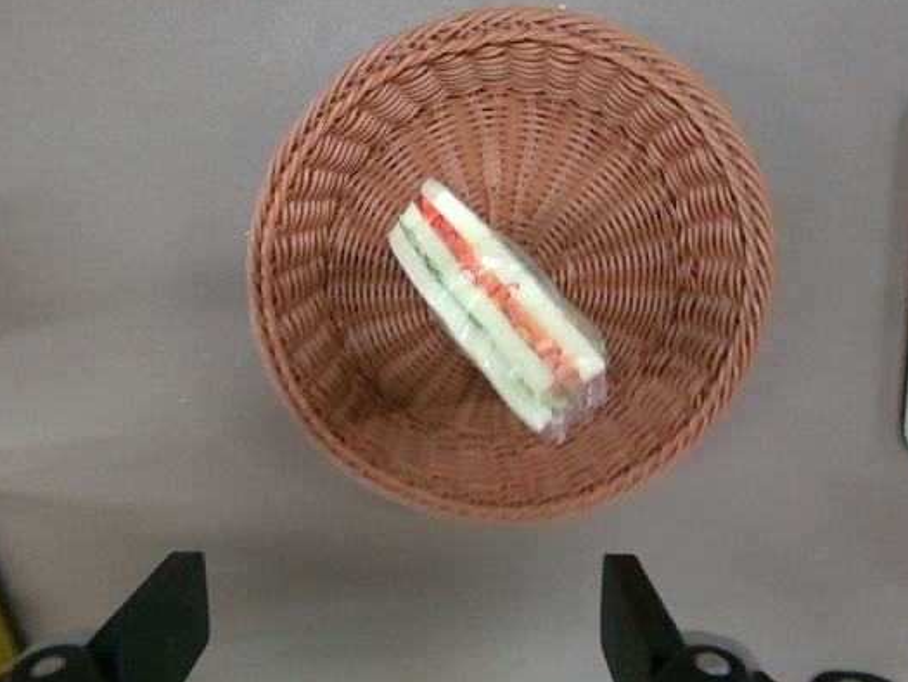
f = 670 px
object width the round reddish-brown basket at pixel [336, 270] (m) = 0.287
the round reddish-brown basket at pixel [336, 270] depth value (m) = 0.410
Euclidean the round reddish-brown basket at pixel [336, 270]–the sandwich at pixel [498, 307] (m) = 0.124
